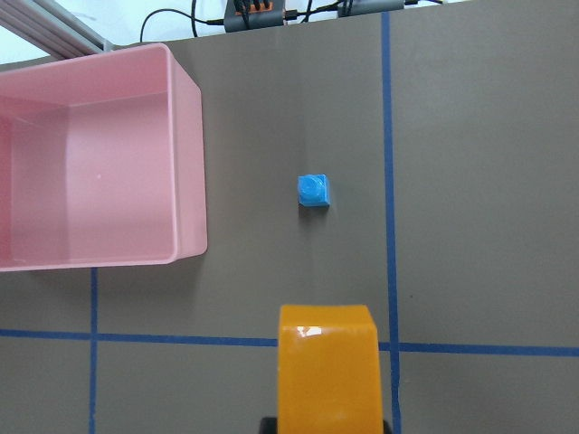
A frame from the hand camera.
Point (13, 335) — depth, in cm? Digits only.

58.4

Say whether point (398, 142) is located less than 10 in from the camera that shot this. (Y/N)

N

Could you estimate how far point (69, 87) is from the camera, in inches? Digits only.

21.4

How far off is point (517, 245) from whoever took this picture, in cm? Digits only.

45.9

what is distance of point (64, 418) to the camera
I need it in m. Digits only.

0.556

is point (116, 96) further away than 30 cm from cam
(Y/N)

Y

